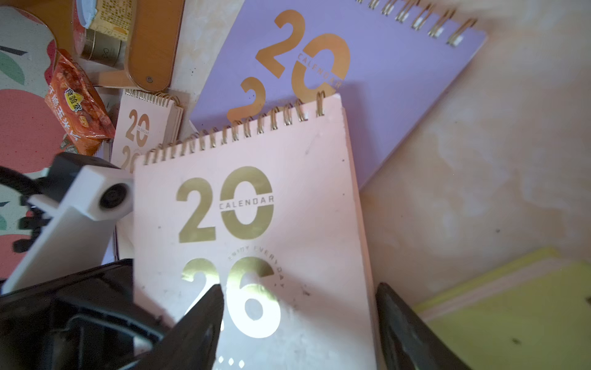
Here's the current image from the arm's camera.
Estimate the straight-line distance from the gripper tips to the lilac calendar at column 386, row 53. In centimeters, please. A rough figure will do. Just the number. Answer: 12
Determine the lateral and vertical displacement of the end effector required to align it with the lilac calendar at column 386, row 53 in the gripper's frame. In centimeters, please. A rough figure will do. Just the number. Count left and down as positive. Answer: -4, -9
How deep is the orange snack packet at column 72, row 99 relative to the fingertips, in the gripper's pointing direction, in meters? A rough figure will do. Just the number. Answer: 0.26
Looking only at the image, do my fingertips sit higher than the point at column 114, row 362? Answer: yes
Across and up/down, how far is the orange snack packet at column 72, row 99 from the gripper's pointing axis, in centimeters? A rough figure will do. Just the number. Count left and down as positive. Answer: +34, -5
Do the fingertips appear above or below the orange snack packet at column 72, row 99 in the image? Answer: below
